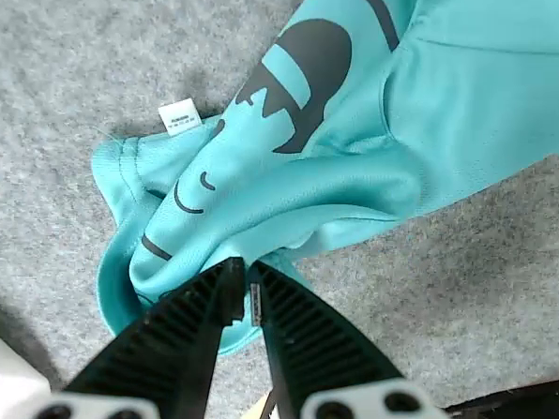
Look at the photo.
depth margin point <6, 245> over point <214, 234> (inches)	1.6
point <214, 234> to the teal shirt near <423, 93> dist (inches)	3.9
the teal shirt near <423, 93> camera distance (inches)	6.6
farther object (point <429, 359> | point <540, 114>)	point <429, 359>
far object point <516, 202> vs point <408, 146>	point <516, 202>
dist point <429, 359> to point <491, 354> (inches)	1.4
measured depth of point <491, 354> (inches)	10.2
